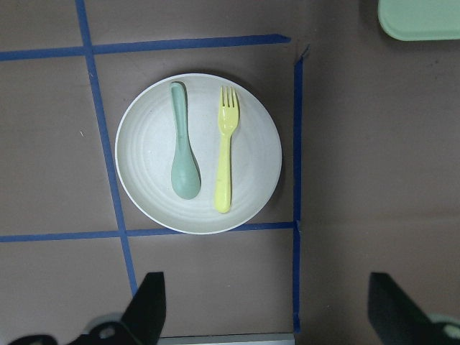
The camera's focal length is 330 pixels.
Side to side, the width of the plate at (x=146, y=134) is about 207 mm.
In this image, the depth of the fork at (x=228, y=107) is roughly 397 mm.
